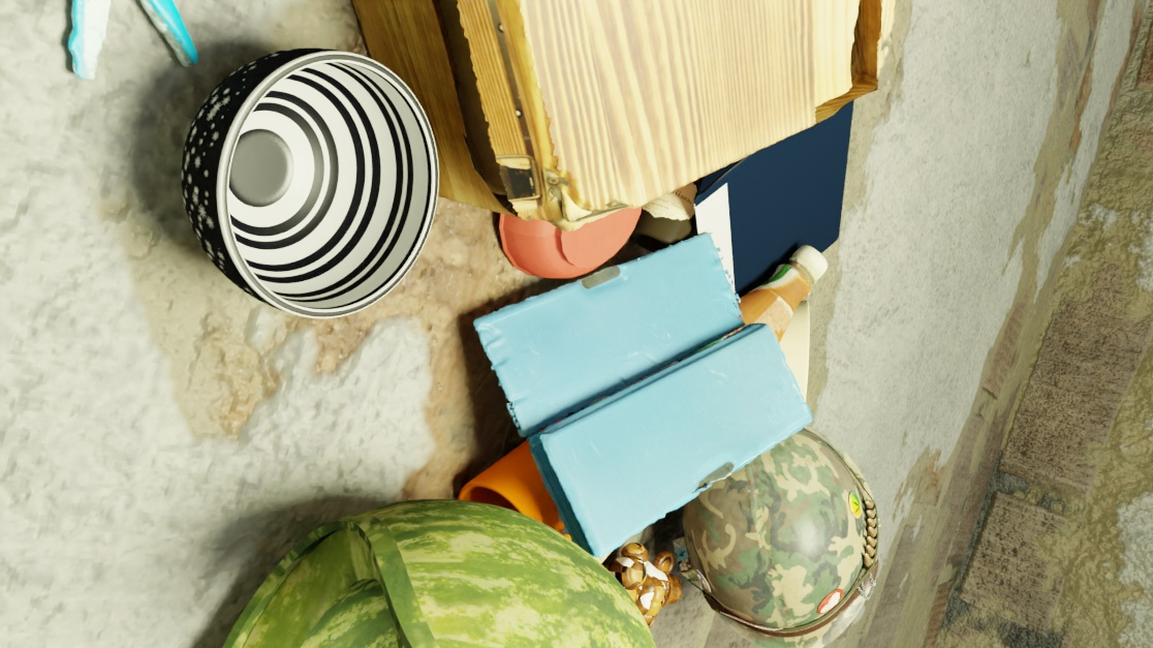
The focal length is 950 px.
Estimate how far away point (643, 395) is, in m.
0.651
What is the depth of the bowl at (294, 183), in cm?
44.4
